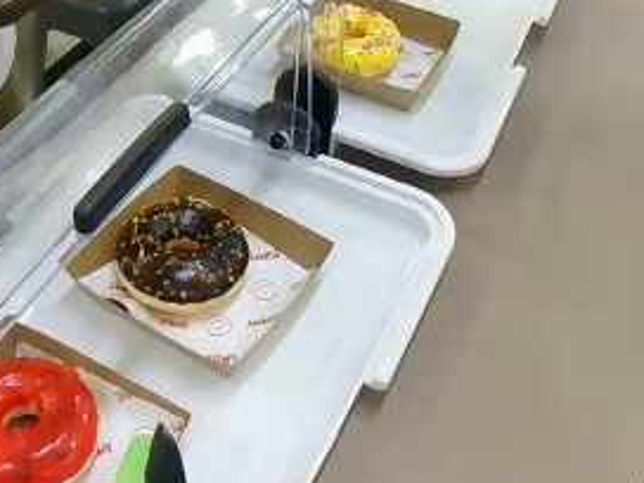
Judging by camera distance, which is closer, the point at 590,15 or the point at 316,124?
the point at 316,124

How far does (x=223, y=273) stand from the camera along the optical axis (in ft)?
1.913

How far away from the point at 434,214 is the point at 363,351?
12.9 cm

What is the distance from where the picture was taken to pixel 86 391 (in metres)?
0.503

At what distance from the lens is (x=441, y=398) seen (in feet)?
1.854

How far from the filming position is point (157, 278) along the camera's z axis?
1.861ft

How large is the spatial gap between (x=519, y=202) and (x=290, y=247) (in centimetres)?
20.7

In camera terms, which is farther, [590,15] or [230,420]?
[590,15]

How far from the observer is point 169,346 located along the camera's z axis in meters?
0.564

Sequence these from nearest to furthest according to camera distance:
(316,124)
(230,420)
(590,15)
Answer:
(230,420)
(316,124)
(590,15)

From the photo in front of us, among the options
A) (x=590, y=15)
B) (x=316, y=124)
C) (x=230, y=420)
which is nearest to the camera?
(x=230, y=420)

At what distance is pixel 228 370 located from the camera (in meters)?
0.536

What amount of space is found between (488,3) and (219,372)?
1.763ft

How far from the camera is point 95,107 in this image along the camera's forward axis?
1.478ft

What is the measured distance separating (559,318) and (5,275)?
403 mm

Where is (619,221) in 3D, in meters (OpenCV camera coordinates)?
(0.250, -0.015, 0.694)

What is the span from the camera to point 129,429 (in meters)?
0.513

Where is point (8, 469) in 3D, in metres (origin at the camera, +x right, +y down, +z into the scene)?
(-0.178, 0.132, 0.457)

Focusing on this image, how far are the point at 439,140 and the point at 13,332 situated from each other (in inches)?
15.11

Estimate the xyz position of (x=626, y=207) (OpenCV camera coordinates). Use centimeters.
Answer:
(26.1, -2.7, 70.7)

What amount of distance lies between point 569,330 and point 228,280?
0.250 metres

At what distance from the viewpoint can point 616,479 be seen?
1.748ft
